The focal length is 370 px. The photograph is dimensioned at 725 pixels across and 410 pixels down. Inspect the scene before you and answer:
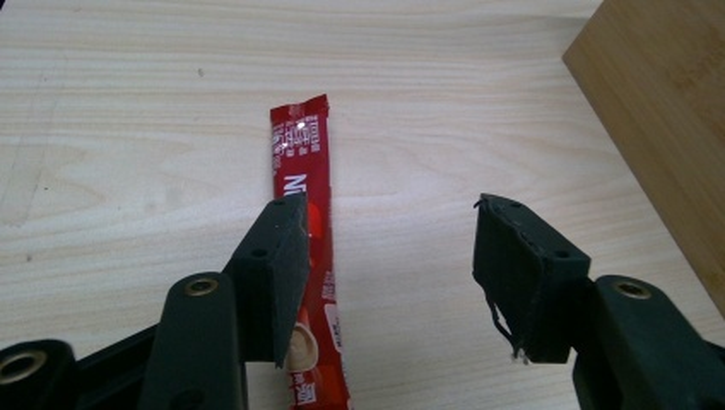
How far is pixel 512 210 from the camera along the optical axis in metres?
0.088

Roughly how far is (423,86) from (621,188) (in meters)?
0.108

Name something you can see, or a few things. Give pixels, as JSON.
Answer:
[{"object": "single red sachet", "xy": [313, 222]}]

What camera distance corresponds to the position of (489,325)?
134 millimetres

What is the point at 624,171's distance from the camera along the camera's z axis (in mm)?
183

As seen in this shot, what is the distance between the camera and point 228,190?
0.477 feet

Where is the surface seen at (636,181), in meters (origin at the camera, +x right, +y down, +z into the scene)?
(0.134, -0.011, 0.180)

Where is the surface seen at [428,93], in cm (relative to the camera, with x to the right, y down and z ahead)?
(3.4, -5.7, 19.0)

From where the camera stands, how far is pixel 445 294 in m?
0.137

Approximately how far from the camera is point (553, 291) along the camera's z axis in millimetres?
71

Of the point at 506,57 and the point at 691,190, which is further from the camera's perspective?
the point at 506,57

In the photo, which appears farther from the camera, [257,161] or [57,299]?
[257,161]

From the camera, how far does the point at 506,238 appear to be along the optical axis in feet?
0.269

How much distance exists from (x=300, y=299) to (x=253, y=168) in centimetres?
8.0

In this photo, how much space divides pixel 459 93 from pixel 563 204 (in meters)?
0.075

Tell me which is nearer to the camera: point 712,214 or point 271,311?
point 271,311

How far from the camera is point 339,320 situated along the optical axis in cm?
12.7

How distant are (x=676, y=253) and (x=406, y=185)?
12.3 centimetres
